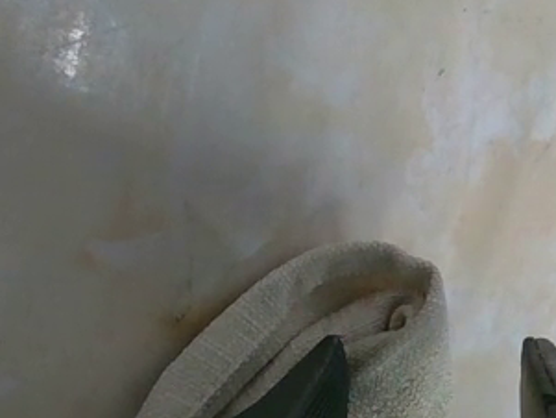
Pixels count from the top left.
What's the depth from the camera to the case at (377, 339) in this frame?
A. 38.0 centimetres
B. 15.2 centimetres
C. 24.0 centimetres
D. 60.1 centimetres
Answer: B. 15.2 centimetres
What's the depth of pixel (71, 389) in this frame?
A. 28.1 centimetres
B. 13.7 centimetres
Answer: B. 13.7 centimetres
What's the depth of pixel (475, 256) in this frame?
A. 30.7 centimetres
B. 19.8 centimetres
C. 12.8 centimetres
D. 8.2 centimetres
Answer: B. 19.8 centimetres
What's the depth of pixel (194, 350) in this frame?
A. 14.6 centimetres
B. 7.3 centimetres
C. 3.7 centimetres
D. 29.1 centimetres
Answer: A. 14.6 centimetres
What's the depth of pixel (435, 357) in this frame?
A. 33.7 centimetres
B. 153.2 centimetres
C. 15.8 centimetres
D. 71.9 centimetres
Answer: C. 15.8 centimetres
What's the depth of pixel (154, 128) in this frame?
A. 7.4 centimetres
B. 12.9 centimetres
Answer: B. 12.9 centimetres
